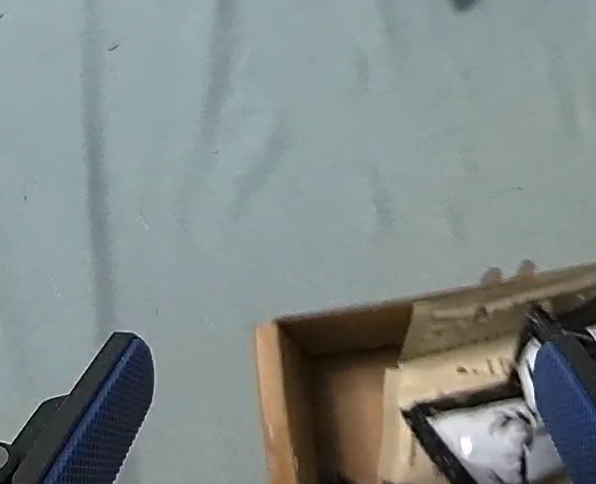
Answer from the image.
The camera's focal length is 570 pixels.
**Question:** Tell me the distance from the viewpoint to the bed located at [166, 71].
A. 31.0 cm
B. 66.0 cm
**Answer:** A. 31.0 cm

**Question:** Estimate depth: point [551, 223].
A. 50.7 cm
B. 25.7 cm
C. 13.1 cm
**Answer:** B. 25.7 cm

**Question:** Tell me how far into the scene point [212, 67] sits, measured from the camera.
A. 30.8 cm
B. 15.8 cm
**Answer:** A. 30.8 cm

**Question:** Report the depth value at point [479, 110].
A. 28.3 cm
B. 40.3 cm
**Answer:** A. 28.3 cm

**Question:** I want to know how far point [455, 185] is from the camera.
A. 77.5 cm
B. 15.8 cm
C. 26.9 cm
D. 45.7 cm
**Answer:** C. 26.9 cm

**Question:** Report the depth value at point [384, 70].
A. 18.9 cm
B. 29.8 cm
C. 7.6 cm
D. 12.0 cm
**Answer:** B. 29.8 cm

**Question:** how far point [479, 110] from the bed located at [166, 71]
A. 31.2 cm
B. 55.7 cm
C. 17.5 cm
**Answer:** C. 17.5 cm

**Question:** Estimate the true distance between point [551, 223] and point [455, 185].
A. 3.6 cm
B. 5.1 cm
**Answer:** B. 5.1 cm

